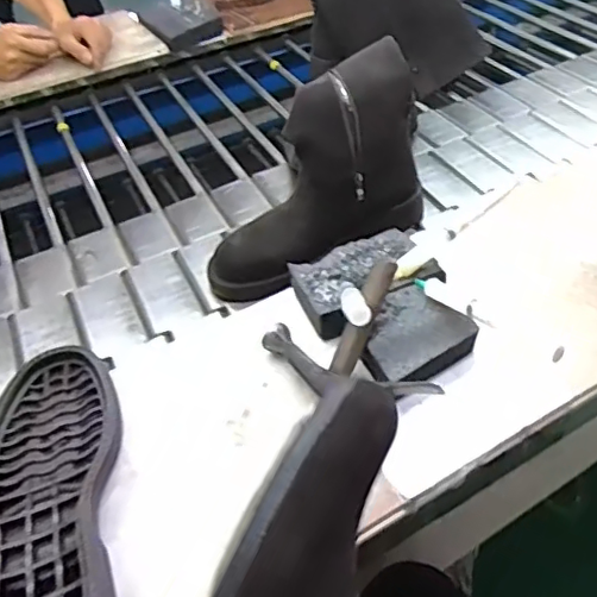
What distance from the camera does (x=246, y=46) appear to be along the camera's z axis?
123.7 cm

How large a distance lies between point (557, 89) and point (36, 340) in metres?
0.83

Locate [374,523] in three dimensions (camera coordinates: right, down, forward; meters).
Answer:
(0.058, 0.161, 0.510)

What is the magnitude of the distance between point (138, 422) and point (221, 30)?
83.6 centimetres

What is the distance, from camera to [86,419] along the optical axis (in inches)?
23.65

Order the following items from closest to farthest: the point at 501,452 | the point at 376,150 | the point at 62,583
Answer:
the point at 62,583, the point at 501,452, the point at 376,150

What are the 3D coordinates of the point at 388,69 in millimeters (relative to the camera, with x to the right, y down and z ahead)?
(100, -254, 707)

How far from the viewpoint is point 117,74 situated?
1158 mm

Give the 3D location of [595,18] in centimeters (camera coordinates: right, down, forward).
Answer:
(69.9, -65.8, 144.1)

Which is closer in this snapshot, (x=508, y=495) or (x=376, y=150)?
(x=376, y=150)

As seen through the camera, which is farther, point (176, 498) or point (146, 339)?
point (146, 339)

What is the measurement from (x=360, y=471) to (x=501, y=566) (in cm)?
95.4

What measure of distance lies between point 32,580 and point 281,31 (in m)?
1.06

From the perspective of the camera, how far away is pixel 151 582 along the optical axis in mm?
516

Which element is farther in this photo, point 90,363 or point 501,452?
point 90,363

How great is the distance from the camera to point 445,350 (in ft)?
1.88

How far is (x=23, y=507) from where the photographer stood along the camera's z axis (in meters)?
0.55

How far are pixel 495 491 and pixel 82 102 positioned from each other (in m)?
0.92

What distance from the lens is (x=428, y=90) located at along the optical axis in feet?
3.42

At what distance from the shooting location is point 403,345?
22.72 inches

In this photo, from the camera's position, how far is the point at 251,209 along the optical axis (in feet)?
2.91

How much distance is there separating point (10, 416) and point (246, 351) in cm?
20.2

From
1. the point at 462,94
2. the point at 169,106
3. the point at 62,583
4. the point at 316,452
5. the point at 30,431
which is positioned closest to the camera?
the point at 316,452
